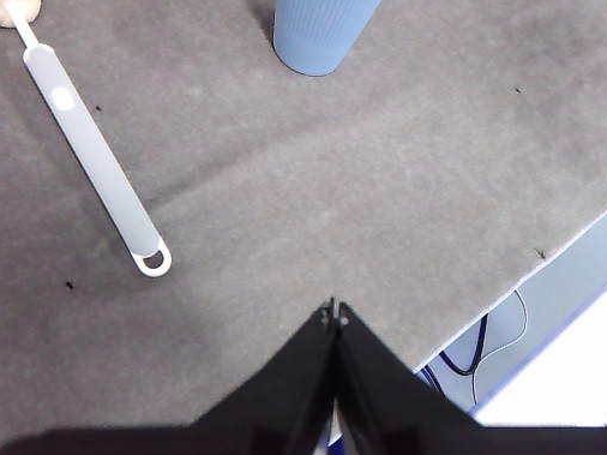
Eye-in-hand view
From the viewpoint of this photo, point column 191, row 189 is 0.355 metres away.
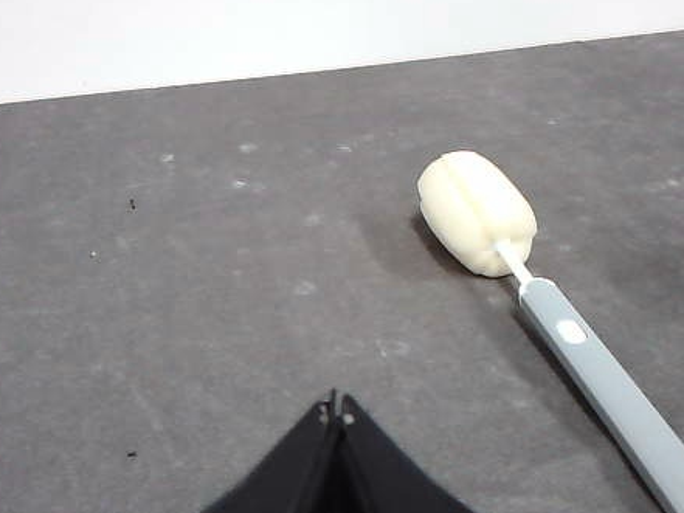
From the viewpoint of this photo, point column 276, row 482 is 0.094 metres away.
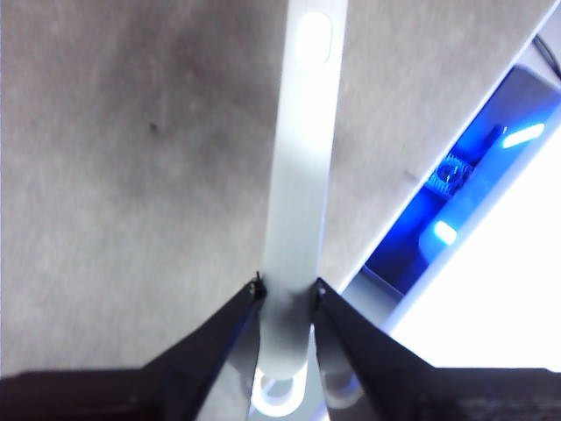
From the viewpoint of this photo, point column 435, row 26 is 0.223 metres away.
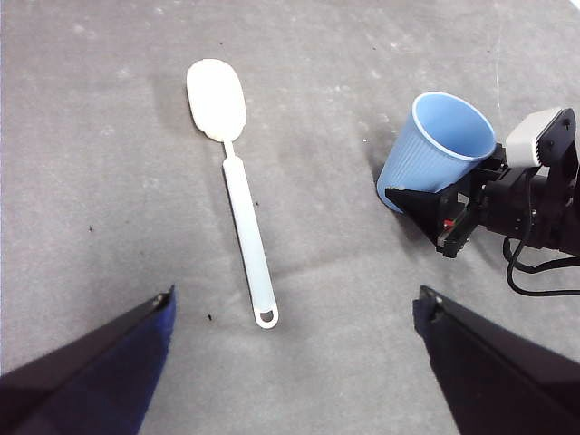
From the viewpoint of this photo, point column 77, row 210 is 0.351 metres away.
